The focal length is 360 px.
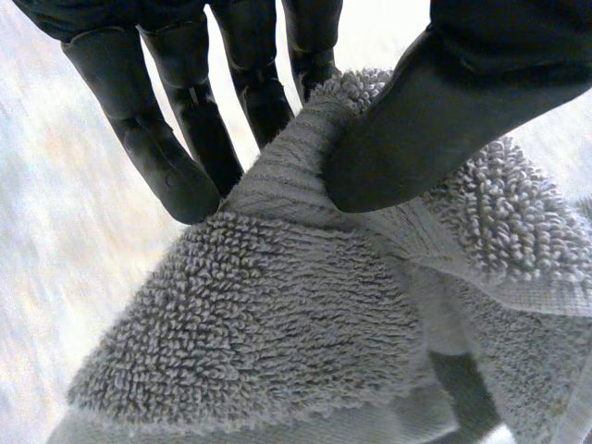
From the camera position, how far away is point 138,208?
21.08 inches

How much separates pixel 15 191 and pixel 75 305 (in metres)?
0.175

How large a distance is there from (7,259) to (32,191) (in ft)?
0.321

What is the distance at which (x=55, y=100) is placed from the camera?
507mm

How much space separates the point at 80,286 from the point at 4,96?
278mm

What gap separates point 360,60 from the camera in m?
0.647

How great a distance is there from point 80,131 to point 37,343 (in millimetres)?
301

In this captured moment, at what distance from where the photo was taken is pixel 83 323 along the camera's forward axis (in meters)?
0.510

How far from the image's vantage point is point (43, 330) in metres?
0.496

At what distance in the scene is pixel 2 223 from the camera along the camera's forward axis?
0.486m

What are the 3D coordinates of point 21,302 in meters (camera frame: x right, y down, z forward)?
(-0.374, 0.105, 0.489)

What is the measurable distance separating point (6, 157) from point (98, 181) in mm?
116

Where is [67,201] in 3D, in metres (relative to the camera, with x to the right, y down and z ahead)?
(-0.323, -0.034, 0.509)

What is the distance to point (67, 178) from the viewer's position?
1.671ft

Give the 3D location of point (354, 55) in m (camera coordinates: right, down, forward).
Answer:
(0.103, -0.304, 0.645)

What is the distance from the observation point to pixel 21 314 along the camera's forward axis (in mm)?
489

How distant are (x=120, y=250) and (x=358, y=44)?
1.732 ft

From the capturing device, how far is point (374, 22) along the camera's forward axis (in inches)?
25.93
